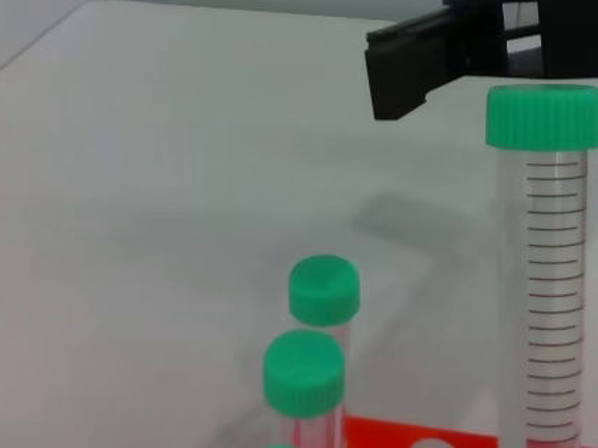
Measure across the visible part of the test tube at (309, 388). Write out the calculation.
Real size ≈ 2.0 cm
Edges: (264, 388), (343, 388)
Size in pixels = 343 - 264 = 79 px
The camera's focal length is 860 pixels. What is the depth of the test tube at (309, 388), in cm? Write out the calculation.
Depth = focal length · real size / size in pixels = 860 · 2.0 / 79 = 21.8 cm
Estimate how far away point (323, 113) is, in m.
0.608
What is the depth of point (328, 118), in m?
0.599
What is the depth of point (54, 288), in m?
0.426
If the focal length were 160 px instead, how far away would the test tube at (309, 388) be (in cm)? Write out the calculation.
Depth = focal length · real size / size in pixels = 160 · 2.0 / 79 = 4.1 cm
